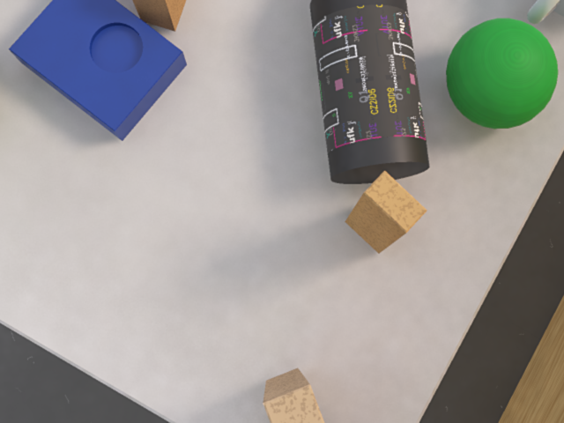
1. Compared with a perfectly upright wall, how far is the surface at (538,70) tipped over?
63 deg
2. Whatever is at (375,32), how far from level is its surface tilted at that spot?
7 deg
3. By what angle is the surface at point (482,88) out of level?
49 deg
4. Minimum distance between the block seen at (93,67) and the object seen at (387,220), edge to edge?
5.6 inches
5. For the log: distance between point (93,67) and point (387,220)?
8.2 inches
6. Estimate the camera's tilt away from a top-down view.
9 deg
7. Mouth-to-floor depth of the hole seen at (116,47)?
0.2 inches
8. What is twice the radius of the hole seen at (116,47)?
1.3 inches
